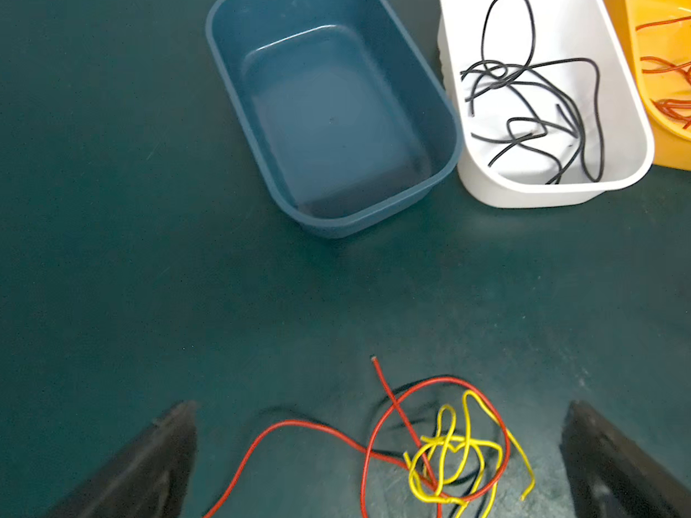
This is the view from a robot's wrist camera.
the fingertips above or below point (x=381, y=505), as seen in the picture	Above
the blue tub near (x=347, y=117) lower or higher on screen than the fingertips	Higher
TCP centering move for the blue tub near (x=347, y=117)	Left: 0.023 m, up: 0.000 m
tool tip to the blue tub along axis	0.318 m
